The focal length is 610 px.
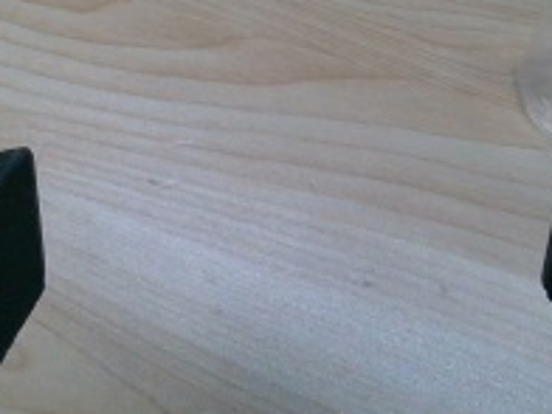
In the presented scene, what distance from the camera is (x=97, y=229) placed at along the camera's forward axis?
6.84 inches

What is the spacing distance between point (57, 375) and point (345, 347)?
0.237 feet

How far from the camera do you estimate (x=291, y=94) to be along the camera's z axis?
0.672 feet

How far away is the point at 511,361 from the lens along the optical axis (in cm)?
16.0

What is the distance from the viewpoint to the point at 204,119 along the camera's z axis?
7.76 inches

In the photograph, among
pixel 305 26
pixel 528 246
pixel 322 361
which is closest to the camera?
pixel 322 361

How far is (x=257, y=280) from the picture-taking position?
0.552 feet

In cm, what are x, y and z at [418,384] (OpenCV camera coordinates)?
(3.5, 4.3, 15.6)

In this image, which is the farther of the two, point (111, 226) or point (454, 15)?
point (454, 15)

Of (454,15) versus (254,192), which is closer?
(254,192)

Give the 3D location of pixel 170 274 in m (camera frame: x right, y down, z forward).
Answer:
(-0.029, 0.018, 0.168)

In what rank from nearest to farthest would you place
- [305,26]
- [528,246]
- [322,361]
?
[322,361] → [528,246] → [305,26]

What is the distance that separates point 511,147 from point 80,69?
0.146 meters

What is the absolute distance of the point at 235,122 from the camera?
0.647ft

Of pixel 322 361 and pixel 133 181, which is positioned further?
pixel 133 181

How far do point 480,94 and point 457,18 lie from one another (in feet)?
0.128

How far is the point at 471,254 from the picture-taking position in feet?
0.577

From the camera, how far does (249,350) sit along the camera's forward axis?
0.158 m

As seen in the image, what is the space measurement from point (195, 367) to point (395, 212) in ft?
0.237

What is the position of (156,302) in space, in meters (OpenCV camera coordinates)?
(-0.032, 0.025, 0.163)

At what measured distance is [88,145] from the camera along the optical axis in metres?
0.190

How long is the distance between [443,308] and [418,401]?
0.026m

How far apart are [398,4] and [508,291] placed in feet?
0.390
